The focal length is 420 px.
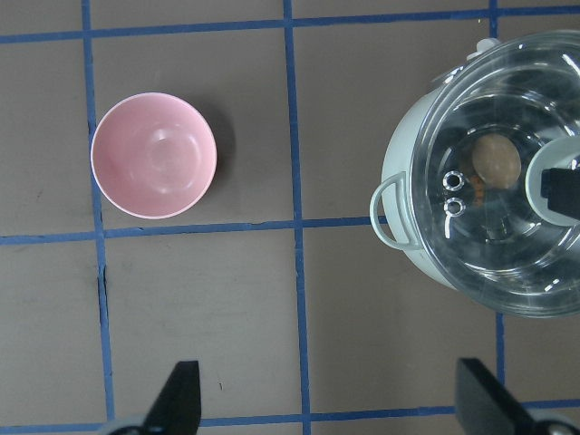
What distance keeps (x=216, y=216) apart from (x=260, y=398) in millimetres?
229

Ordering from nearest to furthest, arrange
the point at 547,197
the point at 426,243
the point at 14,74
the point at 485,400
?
the point at 485,400 < the point at 547,197 < the point at 426,243 < the point at 14,74

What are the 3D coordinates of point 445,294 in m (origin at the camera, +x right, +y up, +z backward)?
(0.183, -0.095, -0.507)

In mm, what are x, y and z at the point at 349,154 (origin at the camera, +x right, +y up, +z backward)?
(66, 75, -502)

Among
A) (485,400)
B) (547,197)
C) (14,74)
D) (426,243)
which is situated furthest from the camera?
(14,74)

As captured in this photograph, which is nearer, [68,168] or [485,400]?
[485,400]

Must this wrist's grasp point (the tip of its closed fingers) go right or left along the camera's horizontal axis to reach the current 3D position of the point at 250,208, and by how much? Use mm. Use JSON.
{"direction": "left", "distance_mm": 64}

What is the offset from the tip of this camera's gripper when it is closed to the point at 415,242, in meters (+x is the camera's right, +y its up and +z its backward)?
(0.100, 0.035, -0.224)

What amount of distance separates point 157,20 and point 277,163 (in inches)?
8.73

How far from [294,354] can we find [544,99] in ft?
1.293

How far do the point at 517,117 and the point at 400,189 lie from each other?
16.9cm

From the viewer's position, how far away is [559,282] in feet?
1.328

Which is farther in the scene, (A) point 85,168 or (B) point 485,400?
(A) point 85,168

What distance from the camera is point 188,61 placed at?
49.9 centimetres

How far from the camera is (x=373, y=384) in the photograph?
51.1cm

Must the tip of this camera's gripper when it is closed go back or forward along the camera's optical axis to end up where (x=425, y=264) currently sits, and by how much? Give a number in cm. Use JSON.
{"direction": "forward", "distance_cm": 25.7}

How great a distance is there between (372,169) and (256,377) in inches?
11.39

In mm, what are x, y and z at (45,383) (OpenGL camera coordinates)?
(-306, -206, -514)

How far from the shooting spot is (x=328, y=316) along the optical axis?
0.509 metres

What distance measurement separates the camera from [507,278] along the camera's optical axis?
414 mm

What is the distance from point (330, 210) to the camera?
504 mm

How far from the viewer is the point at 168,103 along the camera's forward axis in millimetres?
454

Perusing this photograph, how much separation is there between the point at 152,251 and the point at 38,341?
0.593ft

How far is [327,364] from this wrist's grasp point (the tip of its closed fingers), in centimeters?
37.2

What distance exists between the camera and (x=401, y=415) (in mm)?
513

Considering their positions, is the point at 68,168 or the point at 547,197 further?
the point at 68,168

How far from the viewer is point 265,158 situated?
0.503 meters
